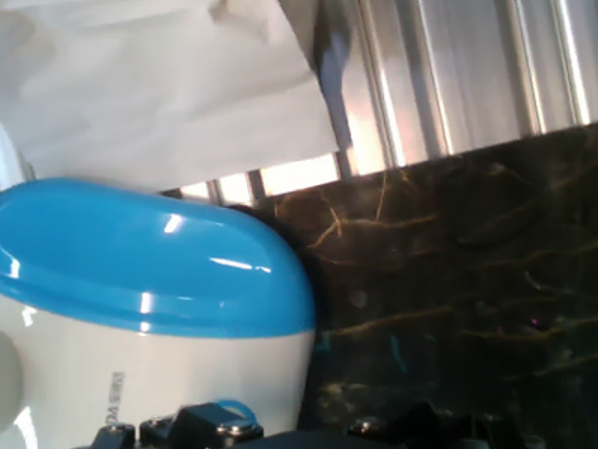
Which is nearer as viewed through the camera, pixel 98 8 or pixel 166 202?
pixel 98 8

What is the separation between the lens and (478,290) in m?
0.29

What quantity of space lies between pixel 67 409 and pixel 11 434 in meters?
0.03

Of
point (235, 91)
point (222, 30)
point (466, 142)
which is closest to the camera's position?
point (222, 30)

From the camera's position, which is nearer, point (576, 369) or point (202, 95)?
point (202, 95)

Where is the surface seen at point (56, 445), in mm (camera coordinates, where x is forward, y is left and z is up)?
(280, 98, -89)

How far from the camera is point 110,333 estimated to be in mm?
275

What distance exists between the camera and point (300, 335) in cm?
28.1

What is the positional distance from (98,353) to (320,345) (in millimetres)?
94

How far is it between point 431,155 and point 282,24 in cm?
9.0

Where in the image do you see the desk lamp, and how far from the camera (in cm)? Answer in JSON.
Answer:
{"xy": [116, 330], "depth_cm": 27.5}

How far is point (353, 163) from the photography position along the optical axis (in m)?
0.29

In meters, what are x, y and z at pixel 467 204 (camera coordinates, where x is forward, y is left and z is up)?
(0.291, -0.073, 0.009)

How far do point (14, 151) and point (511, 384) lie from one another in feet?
0.79

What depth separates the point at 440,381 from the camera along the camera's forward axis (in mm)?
300

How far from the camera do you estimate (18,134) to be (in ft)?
0.93

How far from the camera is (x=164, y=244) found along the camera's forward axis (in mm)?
279

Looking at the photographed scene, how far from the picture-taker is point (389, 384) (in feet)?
0.99
